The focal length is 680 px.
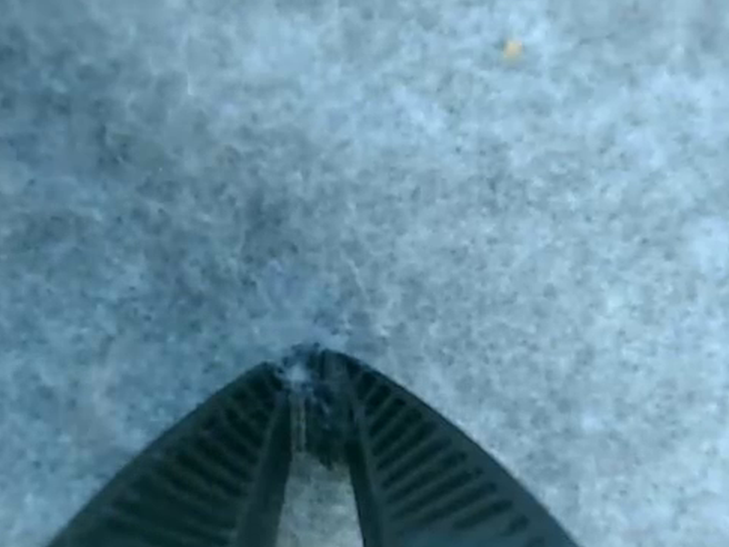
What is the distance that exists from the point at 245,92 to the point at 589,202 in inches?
2.39

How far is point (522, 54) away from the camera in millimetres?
111

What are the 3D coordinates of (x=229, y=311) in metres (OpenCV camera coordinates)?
(-0.024, 0.007, 0.119)

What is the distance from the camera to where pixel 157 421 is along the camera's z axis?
0.123 m

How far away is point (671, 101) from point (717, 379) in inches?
1.90

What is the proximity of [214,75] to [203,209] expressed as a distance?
0.023 metres

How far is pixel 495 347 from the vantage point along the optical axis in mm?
118

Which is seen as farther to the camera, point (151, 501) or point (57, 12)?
point (57, 12)

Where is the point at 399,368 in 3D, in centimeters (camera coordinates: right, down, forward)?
(0.6, 1.7, 12.0)

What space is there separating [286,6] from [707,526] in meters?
0.116

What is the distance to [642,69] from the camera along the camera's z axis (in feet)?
0.364

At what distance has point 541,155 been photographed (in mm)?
113

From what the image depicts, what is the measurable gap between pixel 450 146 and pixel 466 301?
0.088ft

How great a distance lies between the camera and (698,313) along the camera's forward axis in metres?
0.116

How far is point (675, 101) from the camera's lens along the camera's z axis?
0.365ft

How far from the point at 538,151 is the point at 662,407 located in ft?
0.162

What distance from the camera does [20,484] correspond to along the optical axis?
0.413ft

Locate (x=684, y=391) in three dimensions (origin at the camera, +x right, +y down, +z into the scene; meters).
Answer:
(0.055, 0.020, 0.118)

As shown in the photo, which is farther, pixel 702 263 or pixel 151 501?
pixel 702 263

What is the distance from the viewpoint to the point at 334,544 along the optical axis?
12.0 cm
